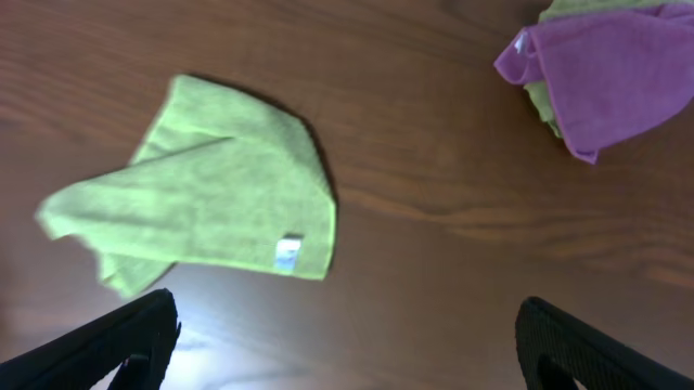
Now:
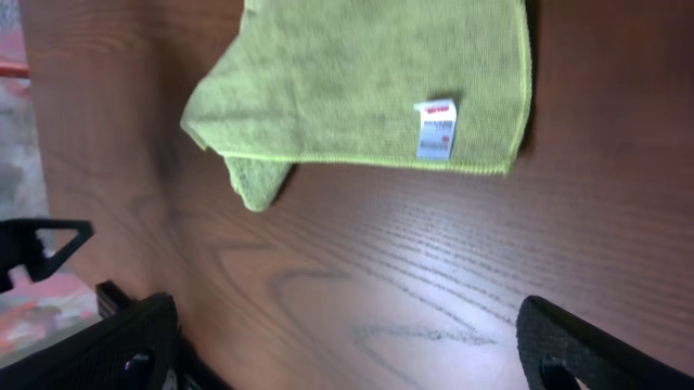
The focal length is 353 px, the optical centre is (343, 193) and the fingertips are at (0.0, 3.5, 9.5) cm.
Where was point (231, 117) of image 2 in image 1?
[125, 221]
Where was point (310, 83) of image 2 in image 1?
[208, 213]
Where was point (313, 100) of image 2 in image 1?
[208, 223]
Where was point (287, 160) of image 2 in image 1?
[175, 260]
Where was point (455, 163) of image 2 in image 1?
[296, 272]
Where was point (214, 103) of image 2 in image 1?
[99, 205]
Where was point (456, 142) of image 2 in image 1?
[297, 261]
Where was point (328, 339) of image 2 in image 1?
out of view
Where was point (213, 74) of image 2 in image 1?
[102, 182]
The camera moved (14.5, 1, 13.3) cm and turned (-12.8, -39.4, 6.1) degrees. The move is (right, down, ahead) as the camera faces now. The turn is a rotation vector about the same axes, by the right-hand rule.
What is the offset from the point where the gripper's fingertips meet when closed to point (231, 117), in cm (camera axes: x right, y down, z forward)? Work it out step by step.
In image 1: (125, 221)
Lens distortion: small
Corrected for the turn = (125, 221) rotated by (12.8, 39.4, -6.1) degrees = (390, 148)
Shift in x = 390 − 231 = 159 px
Pixels from centre = 390 − 343 = 47 px
Depth = (focal length × move right − pixels from centre × move ahead) / shift = (353 × 14.5 − 47 × 13.3) / 159 = (5118.5 − 625.1) / 159 = 4493.4 / 159 = 28.3 cm
Right of the camera = (x − centre x) × depth / focal length = (231 − 343) × 28.3 / 353 = -9.0 cm
Down from the camera = (y − centre y) × depth / focal length = (117 − 193) × 28.3 / 353 = -6.1 cm
From the fingertips = (right, down, depth) − fingertips = (-9.0, -6.1, 28.3) − (0.0, 3.5, 9.5) = (-9.0, -9.6, 18.8) cm
Would the fingertips close on that exact spot? no
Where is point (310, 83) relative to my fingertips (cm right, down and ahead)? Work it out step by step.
In image 1: (208, 213)
Lens distortion: small
Corrected for the turn = (208, 213) rotated by (12.8, 39.4, -6.1) degrees = (460, 131)
Shift in x = 460 − 310 = 150 px
Pixels from centre = 460 − 343 = 117 px
Depth = (focal length × move right − pixels from centre × move ahead) / shift = (353 × 14.5 − 117 × 13.3) / 150 = (5118.5 − 1556.1) / 150 = 3562.4 / 150 = 23.7 cm
Right of the camera = (x − centre x) × depth / focal length = (310 − 343) × 23.7 / 353 = -2.2 cm
Down from the camera = (y − centre y) × depth / focal length = (83 − 193) × 23.7 / 353 = -7.4 cm
From the fingertips = (right, down, depth) − fingertips = (-2.2, -7.4, 23.7) − (0.0, 3.5, 9.5) = (-2.2, -10.9, 14.2) cm
Would the fingertips close on that exact spot? no
